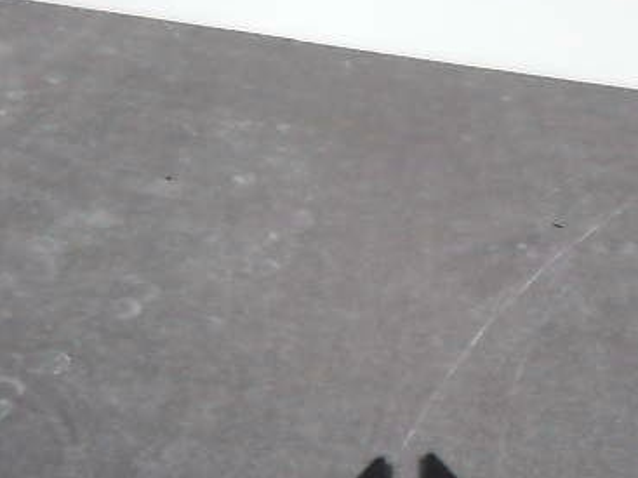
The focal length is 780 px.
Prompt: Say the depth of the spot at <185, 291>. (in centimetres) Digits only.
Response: 36.0

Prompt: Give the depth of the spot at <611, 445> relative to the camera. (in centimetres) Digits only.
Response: 29.8

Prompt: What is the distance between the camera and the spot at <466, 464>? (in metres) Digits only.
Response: 0.282

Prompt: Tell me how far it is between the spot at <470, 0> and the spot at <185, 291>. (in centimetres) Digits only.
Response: 41.9

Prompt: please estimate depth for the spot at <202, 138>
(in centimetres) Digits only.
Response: 50.6

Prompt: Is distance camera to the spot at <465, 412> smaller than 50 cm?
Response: yes

